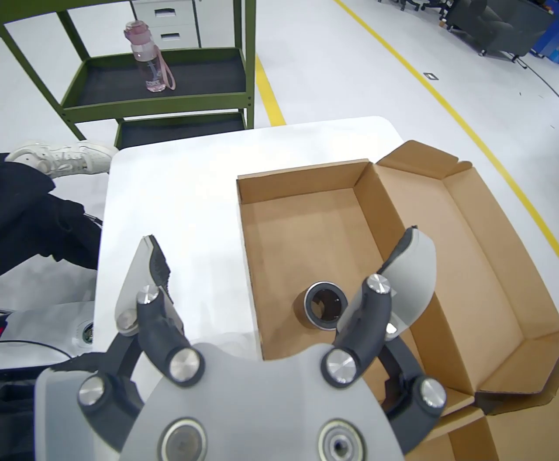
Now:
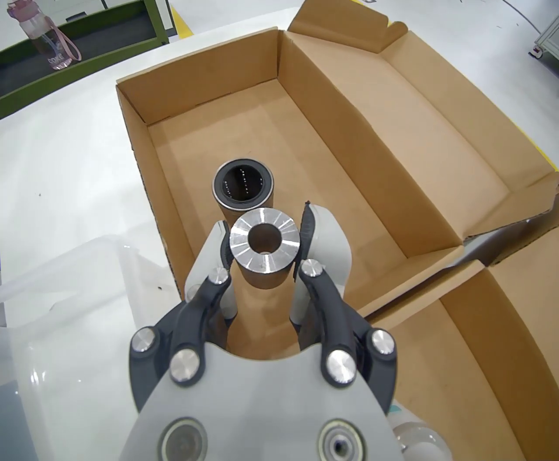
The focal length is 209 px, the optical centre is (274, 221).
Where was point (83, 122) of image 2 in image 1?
[188, 181]
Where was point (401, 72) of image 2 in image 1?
[456, 202]
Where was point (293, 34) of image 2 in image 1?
[379, 168]
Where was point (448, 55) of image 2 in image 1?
[497, 145]
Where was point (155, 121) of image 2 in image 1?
[249, 202]
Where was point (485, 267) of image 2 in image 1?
[485, 415]
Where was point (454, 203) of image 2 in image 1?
[477, 357]
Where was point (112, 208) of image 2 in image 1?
[203, 270]
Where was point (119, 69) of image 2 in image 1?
[224, 138]
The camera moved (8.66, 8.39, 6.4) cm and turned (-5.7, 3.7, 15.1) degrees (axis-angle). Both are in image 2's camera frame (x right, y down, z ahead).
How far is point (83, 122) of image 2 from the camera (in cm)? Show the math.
Match in image 1: (188, 181)
Lens distortion: too large to triangulate
Estimated depth ≈ 28.9 cm
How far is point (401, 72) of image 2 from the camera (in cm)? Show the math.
Match in image 1: (456, 202)
Lens distortion: too large to triangulate
Estimated depth ≈ 32.1 cm
